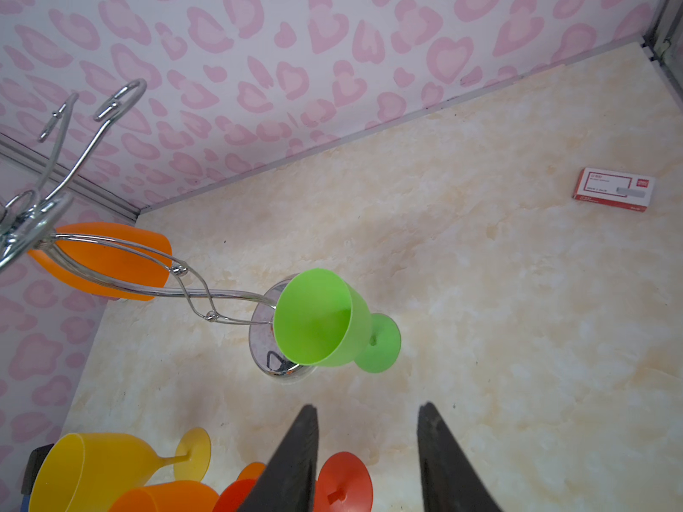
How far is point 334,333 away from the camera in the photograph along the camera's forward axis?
33.1 cm

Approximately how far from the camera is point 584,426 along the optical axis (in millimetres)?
264

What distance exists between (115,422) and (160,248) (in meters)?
0.423

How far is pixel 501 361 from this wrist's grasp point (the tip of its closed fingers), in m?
0.294

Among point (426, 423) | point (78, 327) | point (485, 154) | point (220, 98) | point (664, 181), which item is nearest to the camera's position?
point (426, 423)

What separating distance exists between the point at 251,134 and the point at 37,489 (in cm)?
57.6

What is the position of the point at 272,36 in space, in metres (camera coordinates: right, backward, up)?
(-0.105, -0.459, 0.320)

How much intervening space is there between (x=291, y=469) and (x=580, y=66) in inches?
23.40

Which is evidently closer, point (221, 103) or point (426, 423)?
point (426, 423)

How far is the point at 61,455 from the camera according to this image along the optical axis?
35.9 centimetres

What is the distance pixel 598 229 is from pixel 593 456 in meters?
0.230

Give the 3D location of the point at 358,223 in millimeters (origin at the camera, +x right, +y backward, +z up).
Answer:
(31, -485, 51)

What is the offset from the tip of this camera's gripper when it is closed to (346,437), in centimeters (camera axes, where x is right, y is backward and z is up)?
(0.1, -27.3, -16.7)

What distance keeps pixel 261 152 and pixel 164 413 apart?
1.675ft

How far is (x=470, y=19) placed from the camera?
1.349 ft

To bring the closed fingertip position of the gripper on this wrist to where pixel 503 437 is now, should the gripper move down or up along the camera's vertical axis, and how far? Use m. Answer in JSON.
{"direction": "down", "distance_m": 0.130}

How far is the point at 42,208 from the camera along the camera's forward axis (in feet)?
0.692

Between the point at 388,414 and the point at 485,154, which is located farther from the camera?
the point at 485,154

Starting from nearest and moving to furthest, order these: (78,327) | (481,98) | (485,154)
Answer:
(485,154) → (481,98) → (78,327)

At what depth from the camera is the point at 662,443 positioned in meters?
0.235

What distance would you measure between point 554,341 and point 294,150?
58.1 cm

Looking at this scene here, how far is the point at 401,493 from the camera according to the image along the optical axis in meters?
0.317

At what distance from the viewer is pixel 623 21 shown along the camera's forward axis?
0.392 m

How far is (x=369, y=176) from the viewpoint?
51.4 cm

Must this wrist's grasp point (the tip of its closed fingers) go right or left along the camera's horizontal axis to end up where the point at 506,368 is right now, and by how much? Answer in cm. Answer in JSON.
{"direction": "right", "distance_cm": 18.3}

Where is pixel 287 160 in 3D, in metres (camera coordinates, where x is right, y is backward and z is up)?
(-0.115, -0.647, 0.197)

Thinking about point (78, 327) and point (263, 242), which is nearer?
point (263, 242)
